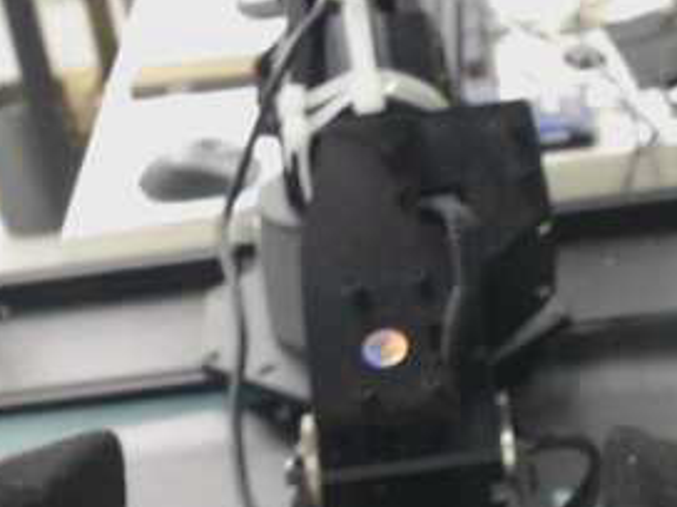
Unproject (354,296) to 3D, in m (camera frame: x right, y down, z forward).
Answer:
(0.004, 0.011, 0.411)

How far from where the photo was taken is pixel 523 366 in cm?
79.8

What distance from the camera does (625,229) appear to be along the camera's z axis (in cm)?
92.8

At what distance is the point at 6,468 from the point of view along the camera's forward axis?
135 millimetres

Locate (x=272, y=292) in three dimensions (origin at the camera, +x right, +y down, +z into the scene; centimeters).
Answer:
(-3.1, 1.8, 77.4)

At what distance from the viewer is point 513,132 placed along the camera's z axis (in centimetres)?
45.0

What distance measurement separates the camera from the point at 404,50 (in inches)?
20.17

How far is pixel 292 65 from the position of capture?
21.10 inches

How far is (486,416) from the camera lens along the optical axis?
1.310 ft

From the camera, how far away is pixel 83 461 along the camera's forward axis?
14.0 cm

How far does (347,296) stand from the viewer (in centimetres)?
41.1

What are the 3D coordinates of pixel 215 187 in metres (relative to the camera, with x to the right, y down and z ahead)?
(-0.089, -0.047, 1.183)
